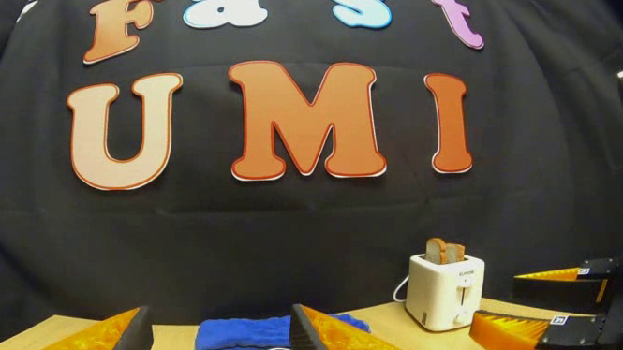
If you stretched a string from the spot at column 116, row 110 straight to the spot at column 227, row 47, how long would it be (cm)? No need to be exact.
35 cm
Which of the spot at column 438, row 113 and the spot at column 88, row 259 is at the greater distance from the camera?
the spot at column 438, row 113
Between the spot at column 438, row 113 and the spot at column 88, row 259, what's the distance (cm)? No need to be exact.
98 cm
Tell me the distance from the viewpoint to the spot at column 192, row 194. (in cm) No need to be exact.
62 cm
Camera-to-spot at column 227, row 47 range (cm)? No need to be exact.
71 cm
What is the depth value of the spot at column 366, row 154 (cm)? No need to be exact.
71 cm
Give the depth of the spot at column 116, row 110 relative to the camera. (in cm) No need to be exact.
62 cm
The spot at column 197, row 219 is how far from the camera (cm)? No need to be exact.
61 cm
